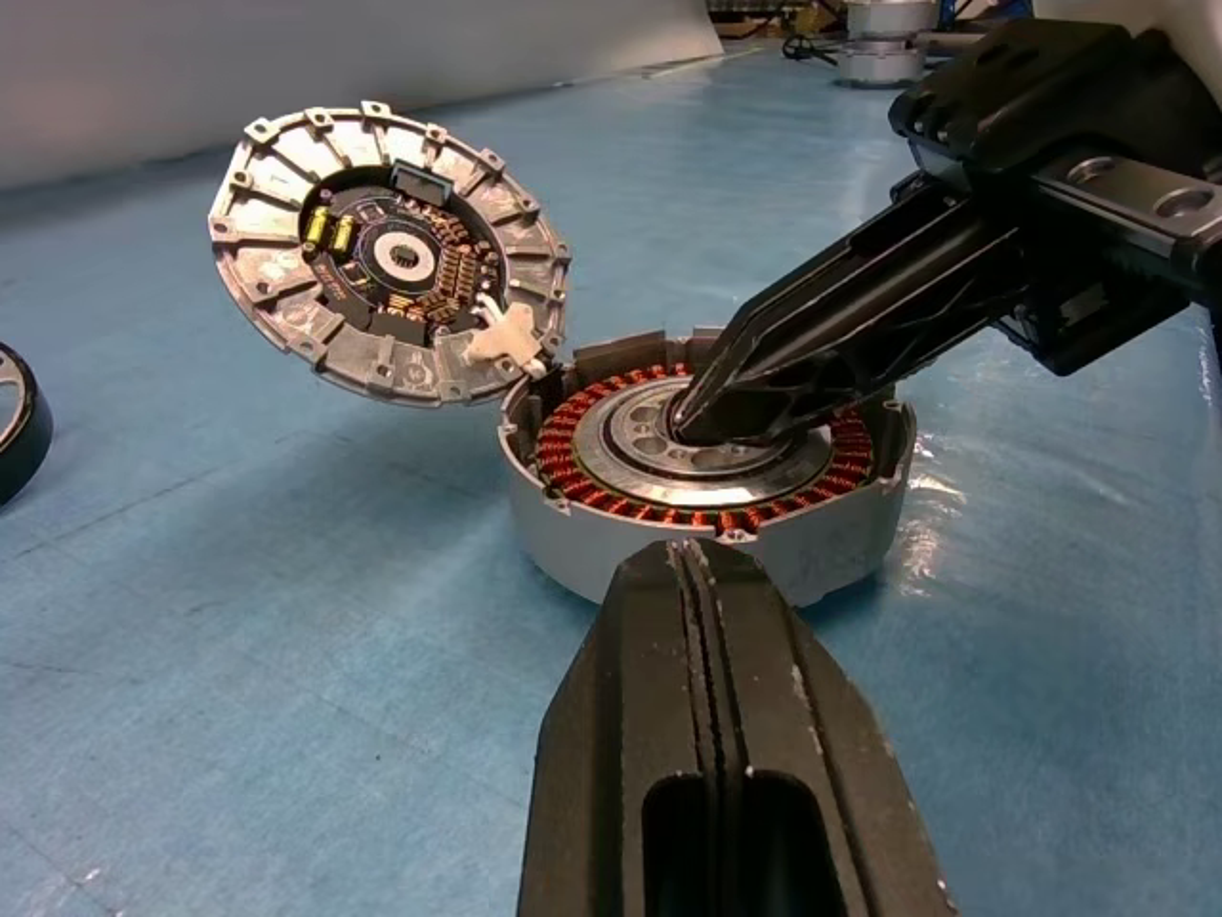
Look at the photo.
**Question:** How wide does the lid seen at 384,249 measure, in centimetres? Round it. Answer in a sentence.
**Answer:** For the lid seen at 384,249, the width is 9cm.

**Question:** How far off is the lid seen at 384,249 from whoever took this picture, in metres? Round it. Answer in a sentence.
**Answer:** The distance from the camera to the lid seen at 384,249 is 0.19m.

